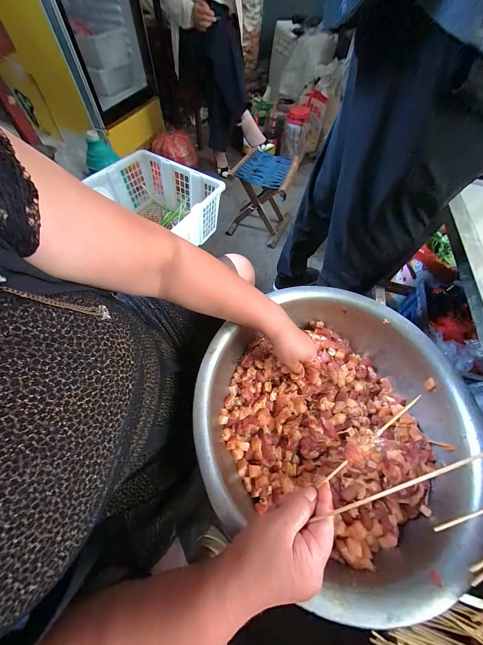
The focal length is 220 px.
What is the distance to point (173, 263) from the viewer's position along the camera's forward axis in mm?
269

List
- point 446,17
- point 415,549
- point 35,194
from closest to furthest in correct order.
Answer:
point 35,194 < point 446,17 < point 415,549

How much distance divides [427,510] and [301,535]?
26.2cm

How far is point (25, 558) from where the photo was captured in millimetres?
149

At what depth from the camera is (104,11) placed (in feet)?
3.555

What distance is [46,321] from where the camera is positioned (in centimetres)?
15.8

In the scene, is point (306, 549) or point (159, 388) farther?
point (159, 388)

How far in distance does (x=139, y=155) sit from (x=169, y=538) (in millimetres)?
1001

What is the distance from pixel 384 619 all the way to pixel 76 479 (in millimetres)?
354

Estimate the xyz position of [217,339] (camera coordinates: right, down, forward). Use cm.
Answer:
(-4.3, 2.9, 38.4)

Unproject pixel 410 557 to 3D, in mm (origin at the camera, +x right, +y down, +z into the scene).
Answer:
(222, 309, 287)

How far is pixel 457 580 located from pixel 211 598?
297mm

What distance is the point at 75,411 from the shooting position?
17.2 centimetres

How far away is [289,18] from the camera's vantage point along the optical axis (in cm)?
118.8

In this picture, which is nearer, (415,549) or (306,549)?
(306,549)

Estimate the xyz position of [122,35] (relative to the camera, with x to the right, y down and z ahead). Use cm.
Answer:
(-61.6, -147.9, 112.7)

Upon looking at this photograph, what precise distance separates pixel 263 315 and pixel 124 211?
213 millimetres

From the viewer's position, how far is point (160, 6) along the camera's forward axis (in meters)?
1.006

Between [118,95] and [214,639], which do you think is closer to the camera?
[214,639]

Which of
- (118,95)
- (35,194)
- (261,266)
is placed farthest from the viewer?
(118,95)

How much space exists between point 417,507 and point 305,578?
10.33 inches

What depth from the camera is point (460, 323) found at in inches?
30.78

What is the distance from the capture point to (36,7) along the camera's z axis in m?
0.711
